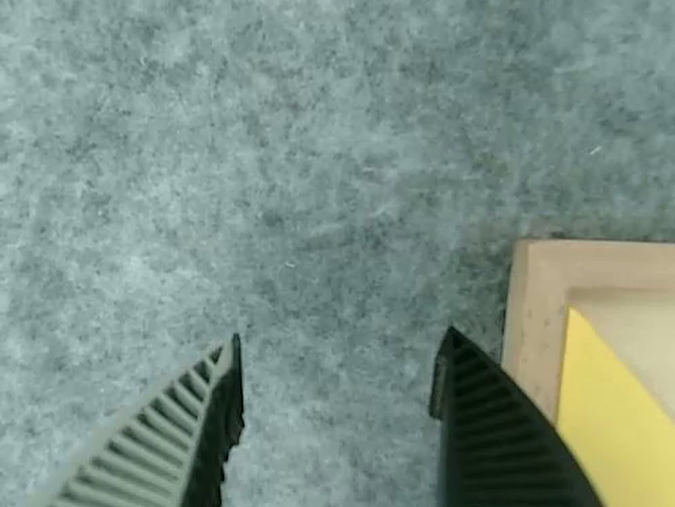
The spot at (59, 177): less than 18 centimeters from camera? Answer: Yes.
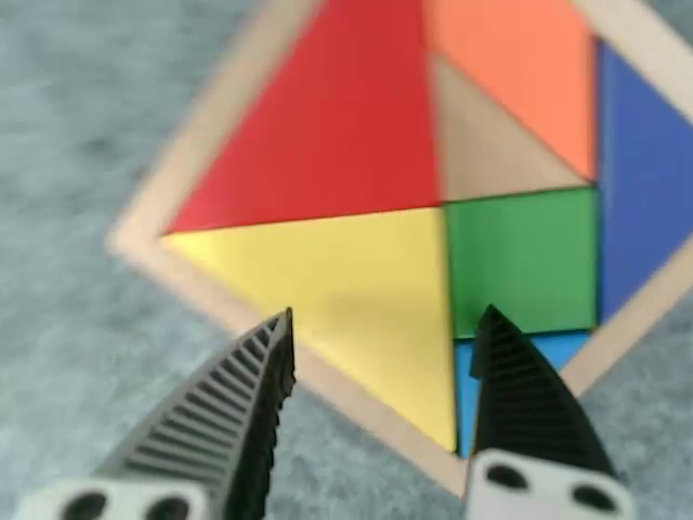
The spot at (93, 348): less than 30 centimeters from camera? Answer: Yes.
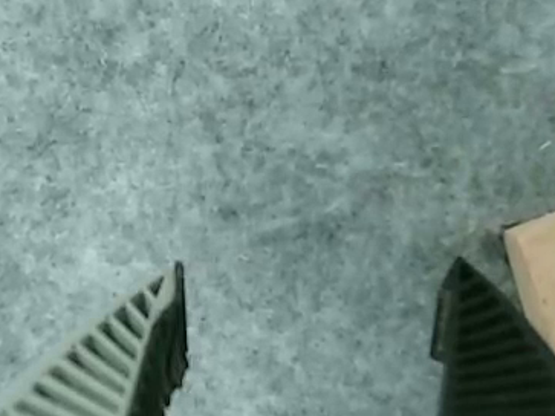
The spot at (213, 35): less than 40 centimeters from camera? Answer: Yes.
